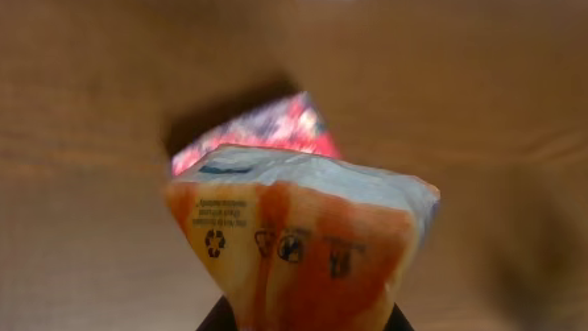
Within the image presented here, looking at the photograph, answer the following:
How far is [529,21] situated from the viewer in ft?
1.759

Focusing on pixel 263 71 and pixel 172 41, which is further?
pixel 263 71

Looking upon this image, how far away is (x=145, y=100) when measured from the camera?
0.367m

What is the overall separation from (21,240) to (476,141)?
0.454 meters

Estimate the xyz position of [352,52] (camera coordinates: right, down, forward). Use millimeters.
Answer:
(61, -118, 442)

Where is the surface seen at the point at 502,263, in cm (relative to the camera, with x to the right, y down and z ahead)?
(23.8, 11.1, 48.6)

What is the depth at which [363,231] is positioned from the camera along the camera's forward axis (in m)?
0.077

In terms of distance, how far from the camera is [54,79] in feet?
1.130

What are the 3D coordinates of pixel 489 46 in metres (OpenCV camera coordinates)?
(0.237, -0.144, 0.508)

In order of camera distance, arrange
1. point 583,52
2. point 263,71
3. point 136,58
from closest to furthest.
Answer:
point 136,58, point 263,71, point 583,52

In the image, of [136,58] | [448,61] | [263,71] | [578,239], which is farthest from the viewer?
[578,239]

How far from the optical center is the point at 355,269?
2.89 inches

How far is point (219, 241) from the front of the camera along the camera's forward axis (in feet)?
0.262

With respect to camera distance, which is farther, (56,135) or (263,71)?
(263,71)

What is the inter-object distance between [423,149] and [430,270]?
128 millimetres

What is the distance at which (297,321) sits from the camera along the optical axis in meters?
0.071

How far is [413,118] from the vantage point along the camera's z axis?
46.1cm

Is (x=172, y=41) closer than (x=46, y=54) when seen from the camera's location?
No

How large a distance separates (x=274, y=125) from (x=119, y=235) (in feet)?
0.508

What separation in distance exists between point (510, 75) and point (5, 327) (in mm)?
566

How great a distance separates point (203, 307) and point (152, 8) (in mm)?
265

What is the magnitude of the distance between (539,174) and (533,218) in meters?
0.055

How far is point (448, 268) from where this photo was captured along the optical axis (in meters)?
0.459
